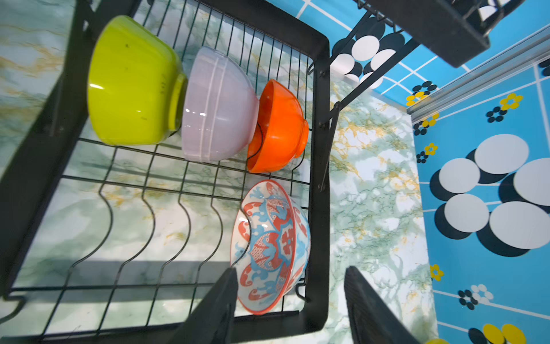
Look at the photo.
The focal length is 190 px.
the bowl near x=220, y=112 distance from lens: 17.6 centimeters
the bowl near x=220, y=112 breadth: 7.0 centimeters
